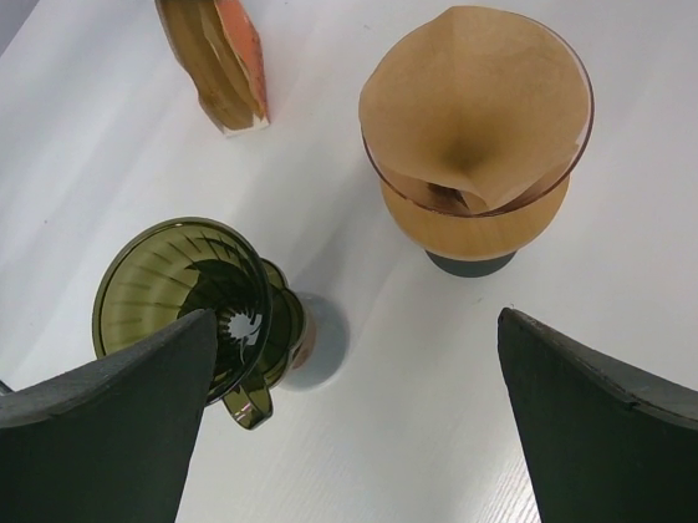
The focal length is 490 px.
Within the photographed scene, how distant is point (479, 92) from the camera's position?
278 millimetres

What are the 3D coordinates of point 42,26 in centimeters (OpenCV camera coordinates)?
(-40.5, -31.0, 64.7)

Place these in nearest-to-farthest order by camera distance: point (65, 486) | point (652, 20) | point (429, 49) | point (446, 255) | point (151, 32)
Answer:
point (65, 486) < point (429, 49) < point (446, 255) < point (652, 20) < point (151, 32)

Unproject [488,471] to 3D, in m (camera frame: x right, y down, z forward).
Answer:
(0.114, 0.171, 0.391)

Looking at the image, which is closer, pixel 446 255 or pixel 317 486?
pixel 446 255

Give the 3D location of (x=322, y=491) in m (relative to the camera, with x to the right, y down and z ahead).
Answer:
(-0.023, 0.199, 0.419)

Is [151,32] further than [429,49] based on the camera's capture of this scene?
Yes

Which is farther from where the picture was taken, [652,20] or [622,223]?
[652,20]

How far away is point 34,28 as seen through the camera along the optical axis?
2.134 ft

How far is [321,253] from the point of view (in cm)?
47.3

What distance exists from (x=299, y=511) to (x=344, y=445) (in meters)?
0.069

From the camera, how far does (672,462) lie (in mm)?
65

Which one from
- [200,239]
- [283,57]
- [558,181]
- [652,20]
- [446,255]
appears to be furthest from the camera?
[283,57]

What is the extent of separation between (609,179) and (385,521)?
1.155ft

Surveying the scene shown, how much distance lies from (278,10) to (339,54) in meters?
0.102

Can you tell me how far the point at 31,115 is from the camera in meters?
0.613

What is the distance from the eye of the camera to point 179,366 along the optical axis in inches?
4.71

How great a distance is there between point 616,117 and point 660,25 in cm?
10.4

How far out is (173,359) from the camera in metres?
0.116

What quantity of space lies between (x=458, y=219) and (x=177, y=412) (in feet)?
0.724

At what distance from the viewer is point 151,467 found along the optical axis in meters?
0.104

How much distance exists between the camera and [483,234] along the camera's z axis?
0.295 m

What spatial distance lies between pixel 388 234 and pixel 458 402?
163 mm
